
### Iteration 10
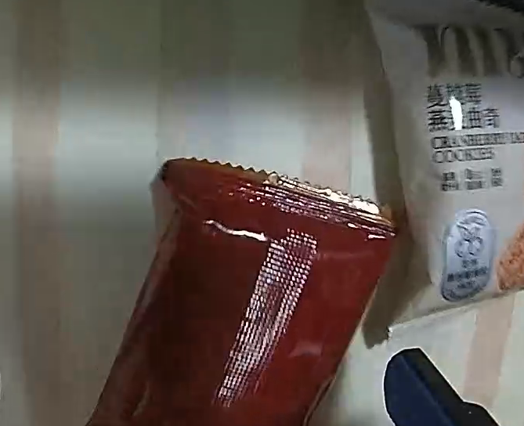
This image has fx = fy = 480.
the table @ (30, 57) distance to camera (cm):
10.7

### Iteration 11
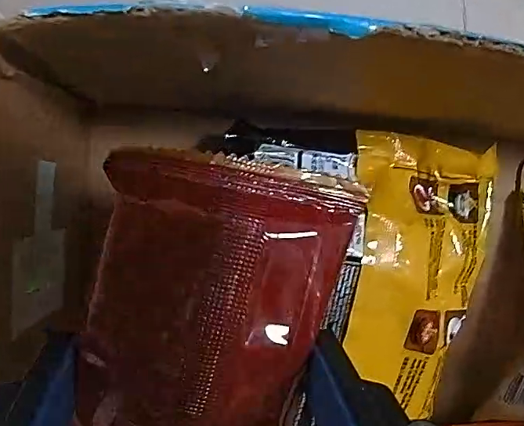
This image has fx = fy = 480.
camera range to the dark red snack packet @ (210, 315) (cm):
10.2
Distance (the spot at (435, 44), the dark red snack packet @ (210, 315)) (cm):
7.7
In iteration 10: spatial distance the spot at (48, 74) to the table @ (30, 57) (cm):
0.7
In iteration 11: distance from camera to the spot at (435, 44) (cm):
9.7
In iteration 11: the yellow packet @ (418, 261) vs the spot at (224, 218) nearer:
spot at (224, 218)
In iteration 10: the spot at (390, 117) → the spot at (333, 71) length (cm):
2.0
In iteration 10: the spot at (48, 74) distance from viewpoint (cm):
10.8
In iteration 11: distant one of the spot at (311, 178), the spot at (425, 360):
spot at (425, 360)
